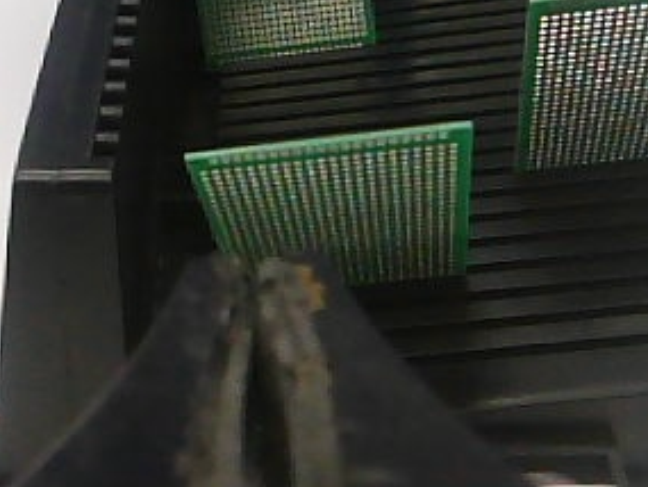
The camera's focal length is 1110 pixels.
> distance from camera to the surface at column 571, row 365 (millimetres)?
272 mm
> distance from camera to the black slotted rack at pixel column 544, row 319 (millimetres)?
285 mm
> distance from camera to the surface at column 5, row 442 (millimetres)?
261 mm
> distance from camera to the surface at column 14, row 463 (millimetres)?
265 mm
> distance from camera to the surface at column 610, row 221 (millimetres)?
306 mm
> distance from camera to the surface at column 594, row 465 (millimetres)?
276 mm
